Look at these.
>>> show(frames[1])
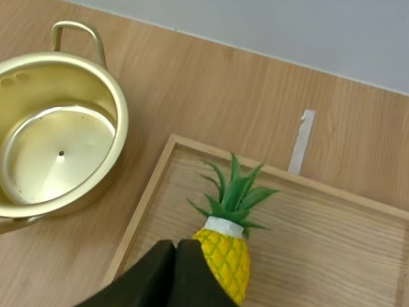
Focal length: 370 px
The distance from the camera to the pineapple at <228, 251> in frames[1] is 285 mm.
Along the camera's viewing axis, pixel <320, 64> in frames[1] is 424 mm out.
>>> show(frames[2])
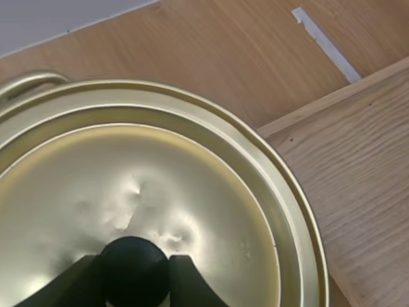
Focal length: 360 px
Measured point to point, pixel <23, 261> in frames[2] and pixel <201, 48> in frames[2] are 223 mm apart.
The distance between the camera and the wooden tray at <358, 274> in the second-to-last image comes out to 325 mm.
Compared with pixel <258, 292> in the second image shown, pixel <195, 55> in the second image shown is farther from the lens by 143 mm.
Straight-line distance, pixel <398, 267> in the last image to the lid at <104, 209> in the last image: 200 mm.
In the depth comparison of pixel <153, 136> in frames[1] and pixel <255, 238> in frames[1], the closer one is pixel <255, 238> in frames[1].
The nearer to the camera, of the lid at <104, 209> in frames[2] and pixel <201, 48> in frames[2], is the lid at <104, 209> in frames[2].
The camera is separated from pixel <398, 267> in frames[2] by 238 mm.
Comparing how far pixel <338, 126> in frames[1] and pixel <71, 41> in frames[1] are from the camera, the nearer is pixel <338, 126> in frames[1].
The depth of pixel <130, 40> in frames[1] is 461 mm.
